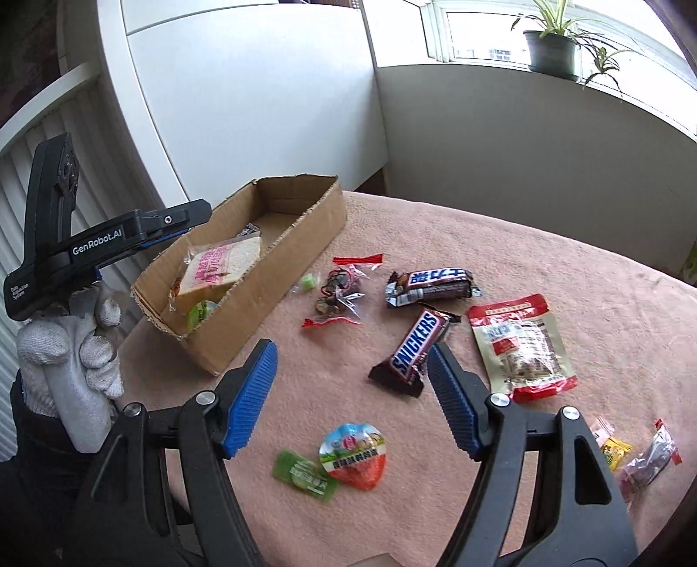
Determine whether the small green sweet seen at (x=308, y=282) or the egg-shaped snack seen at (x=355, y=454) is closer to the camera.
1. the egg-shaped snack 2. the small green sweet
1. the egg-shaped snack
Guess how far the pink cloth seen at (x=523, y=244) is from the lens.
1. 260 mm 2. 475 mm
1. 260 mm
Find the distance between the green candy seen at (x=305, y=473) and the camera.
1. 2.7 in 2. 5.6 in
2. 5.6 in
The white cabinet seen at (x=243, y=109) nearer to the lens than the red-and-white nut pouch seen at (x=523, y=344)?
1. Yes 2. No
2. No
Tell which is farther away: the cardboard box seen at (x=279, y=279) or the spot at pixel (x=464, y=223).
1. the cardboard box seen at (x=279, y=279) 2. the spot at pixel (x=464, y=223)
2. the spot at pixel (x=464, y=223)
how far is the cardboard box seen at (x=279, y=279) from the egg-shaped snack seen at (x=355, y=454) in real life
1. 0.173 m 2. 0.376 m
1. 0.173 m
